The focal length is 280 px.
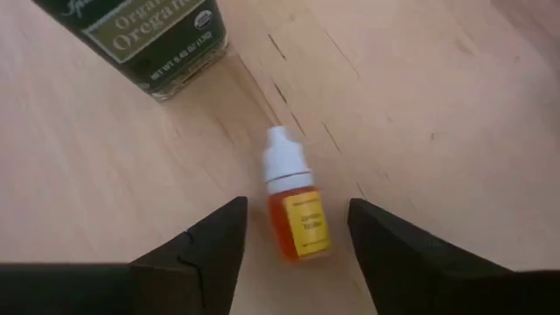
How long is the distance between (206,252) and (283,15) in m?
0.109

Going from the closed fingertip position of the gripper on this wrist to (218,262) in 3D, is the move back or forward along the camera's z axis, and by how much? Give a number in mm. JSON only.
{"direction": "back", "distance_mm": 38}

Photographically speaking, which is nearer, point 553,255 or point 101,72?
point 553,255

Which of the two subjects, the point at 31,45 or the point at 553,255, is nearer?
the point at 553,255

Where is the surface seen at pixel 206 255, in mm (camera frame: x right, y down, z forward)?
(-16, 21, 63)

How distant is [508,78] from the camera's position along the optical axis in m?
0.118

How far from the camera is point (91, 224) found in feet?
0.380

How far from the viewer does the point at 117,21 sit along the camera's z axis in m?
0.075

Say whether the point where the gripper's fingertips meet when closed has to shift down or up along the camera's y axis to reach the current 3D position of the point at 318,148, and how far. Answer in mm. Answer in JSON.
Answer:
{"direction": "up", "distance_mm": 23}

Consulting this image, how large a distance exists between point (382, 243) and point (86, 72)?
14.0 centimetres

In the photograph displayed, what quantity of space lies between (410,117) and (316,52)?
4.9 cm

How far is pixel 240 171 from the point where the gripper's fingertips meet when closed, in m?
0.030

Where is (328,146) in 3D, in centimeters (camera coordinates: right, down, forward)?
(2.1, -0.5, 11.7)

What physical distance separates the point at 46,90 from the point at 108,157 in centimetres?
4.4

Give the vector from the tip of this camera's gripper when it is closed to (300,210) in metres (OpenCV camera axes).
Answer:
(-0.003, -0.001, -0.013)

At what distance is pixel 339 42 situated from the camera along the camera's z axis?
0.124 m

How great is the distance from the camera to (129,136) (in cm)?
12.1

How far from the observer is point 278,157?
10.2 cm

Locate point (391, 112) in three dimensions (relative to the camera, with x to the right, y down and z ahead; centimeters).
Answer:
(4.7, -1.9, 11.8)

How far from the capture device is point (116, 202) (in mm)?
117

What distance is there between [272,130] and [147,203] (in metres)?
0.059

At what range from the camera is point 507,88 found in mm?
118

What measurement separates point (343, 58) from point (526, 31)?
79mm

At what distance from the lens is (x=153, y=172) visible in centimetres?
11.8
